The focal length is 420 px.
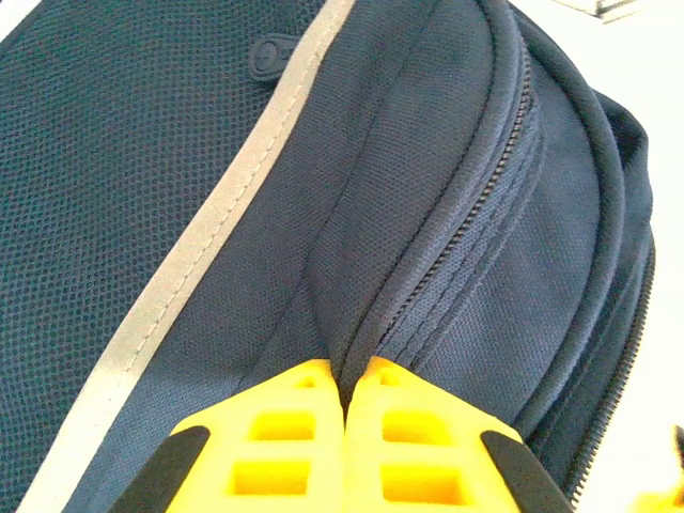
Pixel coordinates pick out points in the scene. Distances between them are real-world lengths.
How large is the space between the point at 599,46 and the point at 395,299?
0.774 metres

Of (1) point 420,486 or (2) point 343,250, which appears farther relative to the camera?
(2) point 343,250

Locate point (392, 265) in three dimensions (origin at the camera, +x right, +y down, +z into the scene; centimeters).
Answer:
(1.1, 0.2, 8.3)

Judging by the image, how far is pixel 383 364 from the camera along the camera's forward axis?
3.45 inches

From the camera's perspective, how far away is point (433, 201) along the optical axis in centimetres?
8.2

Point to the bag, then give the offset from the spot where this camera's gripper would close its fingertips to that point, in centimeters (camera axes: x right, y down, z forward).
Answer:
(426, 160), offset (1.7, -4.9, -1.1)

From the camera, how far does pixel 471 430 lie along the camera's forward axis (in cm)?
6.4

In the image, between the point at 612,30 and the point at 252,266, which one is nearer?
the point at 252,266

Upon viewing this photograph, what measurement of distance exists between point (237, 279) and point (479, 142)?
0.222 ft

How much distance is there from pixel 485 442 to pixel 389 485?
0.016 m

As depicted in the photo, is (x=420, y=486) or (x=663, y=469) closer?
(x=420, y=486)

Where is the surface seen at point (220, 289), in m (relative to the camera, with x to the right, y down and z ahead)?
(-0.031, 0.009, 0.110)

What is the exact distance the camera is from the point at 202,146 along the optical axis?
0.118m

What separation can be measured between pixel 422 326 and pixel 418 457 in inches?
1.48

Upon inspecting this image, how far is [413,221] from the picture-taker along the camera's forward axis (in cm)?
8.3

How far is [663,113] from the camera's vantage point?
598 mm

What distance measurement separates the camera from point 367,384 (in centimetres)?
7.9

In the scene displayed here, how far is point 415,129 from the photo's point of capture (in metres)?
0.087
